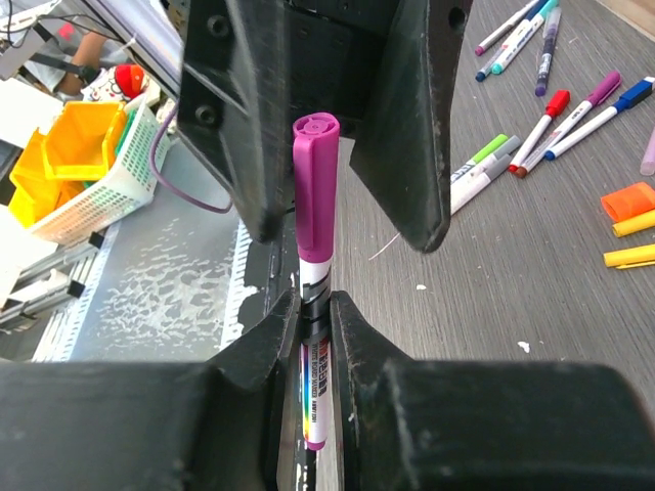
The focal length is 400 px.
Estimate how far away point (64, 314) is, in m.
0.739
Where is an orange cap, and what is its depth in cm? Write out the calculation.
Pixel: (632, 199)
Opposite edges: (624, 188), (635, 216)
Apparent size = sqrt((635 - 624)^2 + (216 - 188)^2) = 30 px
True size ≈ 2.5 cm
Depth = focal length * true size / apparent size = 400 * 2.5 / 30 = 33.3 cm
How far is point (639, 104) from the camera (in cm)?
37.3
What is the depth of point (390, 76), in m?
0.145
